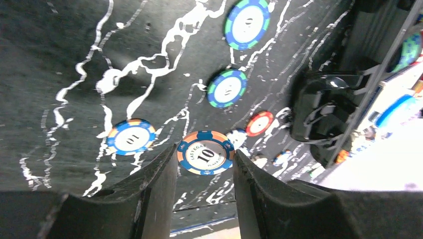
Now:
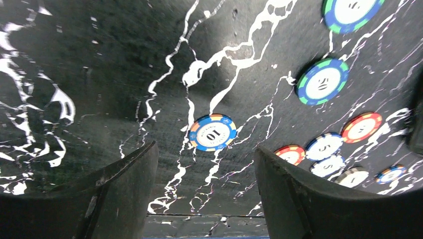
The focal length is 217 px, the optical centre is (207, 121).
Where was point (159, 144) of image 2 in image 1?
[73, 153]
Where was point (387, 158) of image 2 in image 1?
[278, 145]
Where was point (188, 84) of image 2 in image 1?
[103, 92]
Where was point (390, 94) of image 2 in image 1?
[277, 97]
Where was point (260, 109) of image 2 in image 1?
[176, 112]
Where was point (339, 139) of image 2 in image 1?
[244, 134]
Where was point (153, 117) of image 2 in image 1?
[65, 126]
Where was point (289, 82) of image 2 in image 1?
[201, 89]
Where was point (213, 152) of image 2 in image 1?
[133, 155]
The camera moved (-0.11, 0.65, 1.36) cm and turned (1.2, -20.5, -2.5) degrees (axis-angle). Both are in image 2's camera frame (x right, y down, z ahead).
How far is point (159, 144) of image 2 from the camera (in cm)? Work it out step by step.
Match in image 1: (73, 153)
Lens distortion: small
Corrected for the turn = (73, 153) rotated by (-1.2, 20.5, 2.5) degrees = (163, 150)
Parallax in y = 150 − 144 = 6 px, too small to triangulate
Depth ≈ 18.1 cm
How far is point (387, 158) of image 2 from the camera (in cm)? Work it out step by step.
Match in image 1: (278, 145)
Lens distortion: small
Corrected for the turn = (278, 145) rotated by (-1.2, 20.5, 2.5) degrees = (379, 161)
Parallax in x = 379 − 387 = -8 px, too small to triangulate
Depth ≈ 27.2 cm
